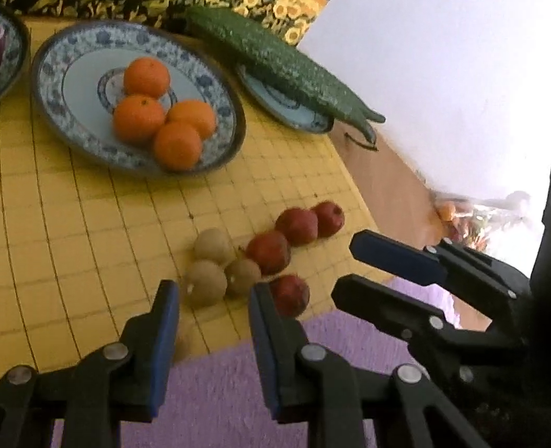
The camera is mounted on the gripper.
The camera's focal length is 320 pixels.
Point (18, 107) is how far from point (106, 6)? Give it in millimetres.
158 millimetres
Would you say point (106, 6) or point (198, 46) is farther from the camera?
Point (198, 46)
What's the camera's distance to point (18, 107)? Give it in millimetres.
151 millimetres
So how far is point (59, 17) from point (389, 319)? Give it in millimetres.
353 millimetres
